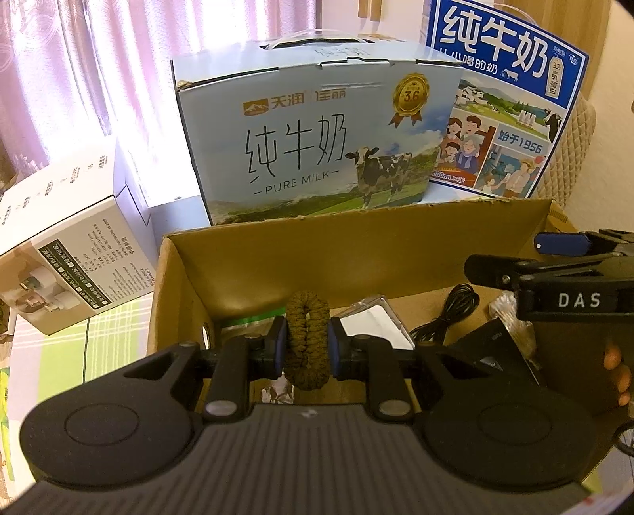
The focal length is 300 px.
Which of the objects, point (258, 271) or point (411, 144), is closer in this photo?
point (258, 271)

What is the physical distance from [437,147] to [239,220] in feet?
0.769

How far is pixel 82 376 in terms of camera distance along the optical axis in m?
0.216

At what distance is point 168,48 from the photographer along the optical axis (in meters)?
0.780

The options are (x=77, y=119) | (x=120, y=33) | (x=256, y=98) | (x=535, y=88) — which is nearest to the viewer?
(x=256, y=98)

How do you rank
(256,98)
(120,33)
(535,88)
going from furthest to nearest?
(120,33) > (535,88) > (256,98)

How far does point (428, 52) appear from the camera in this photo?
0.228 meters

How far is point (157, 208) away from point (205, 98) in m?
0.246

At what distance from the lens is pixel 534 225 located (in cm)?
22.7

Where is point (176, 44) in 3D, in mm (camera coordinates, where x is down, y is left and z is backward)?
(-741, 472, -784)

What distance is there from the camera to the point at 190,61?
0.190 metres

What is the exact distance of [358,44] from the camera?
0.223 metres

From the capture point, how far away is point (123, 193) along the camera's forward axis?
0.222 metres

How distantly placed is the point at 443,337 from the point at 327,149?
0.656ft

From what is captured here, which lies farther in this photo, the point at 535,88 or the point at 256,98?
the point at 535,88

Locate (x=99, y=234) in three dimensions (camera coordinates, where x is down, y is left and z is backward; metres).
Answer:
(-0.015, 0.174, -0.200)

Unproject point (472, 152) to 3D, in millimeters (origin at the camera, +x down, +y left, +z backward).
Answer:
(-138, -225, -347)

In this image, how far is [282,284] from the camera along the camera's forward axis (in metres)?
0.227

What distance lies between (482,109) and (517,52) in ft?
0.319

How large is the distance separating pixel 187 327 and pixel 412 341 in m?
0.175

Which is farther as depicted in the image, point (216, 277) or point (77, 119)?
point (77, 119)

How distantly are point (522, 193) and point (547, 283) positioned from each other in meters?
0.364

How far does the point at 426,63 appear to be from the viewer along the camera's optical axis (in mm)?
212
